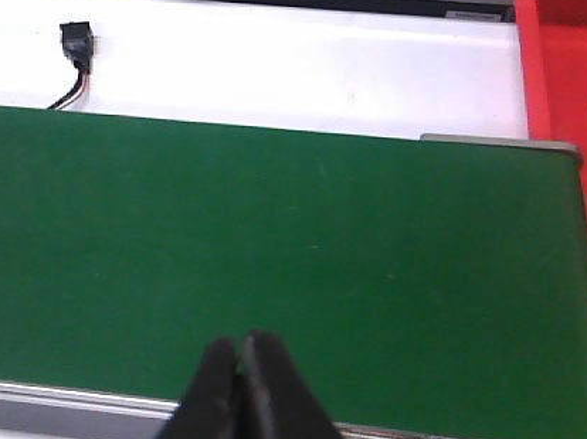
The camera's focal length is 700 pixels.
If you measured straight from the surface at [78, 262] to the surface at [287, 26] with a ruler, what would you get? approx. 26.2 centimeters
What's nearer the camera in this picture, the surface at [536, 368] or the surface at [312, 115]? the surface at [536, 368]
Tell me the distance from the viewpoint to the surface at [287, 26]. approx. 50.0 centimeters
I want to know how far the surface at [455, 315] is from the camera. approx. 30.7 centimeters
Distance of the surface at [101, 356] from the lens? approx. 29.1 centimeters
